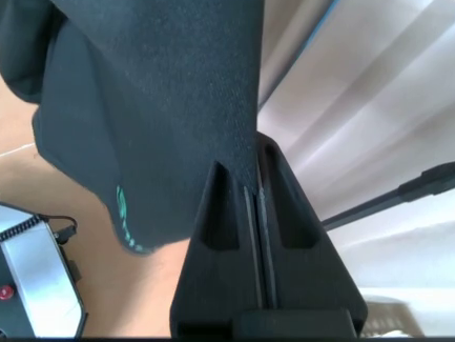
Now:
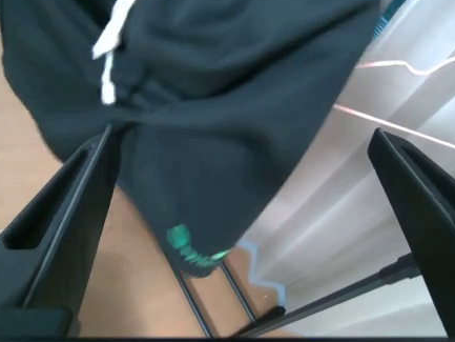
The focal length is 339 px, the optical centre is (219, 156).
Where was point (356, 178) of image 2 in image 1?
[378, 86]
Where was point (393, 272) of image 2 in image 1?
[414, 188]
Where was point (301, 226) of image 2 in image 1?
[312, 144]
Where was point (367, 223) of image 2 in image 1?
[386, 139]
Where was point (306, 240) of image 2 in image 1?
[317, 158]
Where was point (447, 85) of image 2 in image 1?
out of view
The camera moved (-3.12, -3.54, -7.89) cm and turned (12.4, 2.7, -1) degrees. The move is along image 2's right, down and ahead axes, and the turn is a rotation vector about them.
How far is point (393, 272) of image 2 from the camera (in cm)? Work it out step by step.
Match in image 1: (414, 188)
Lens distortion: small
Without the rotation = (414, 188) rotated by (-12.4, -2.7, 1) degrees = (400, 266)
Parallax in x = 400 - 393 = 7 px, too small to triangulate
Depth ≈ 46.5 cm
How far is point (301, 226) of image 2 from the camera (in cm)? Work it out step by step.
Match in image 1: (312, 144)
Lens distortion: small
Without the rotation = (312, 144) rotated by (-12.4, -2.7, 1) degrees = (296, 219)
Parallax in y = 219 - 226 = -7 px, too small to triangulate
Depth ≈ 99.1 cm
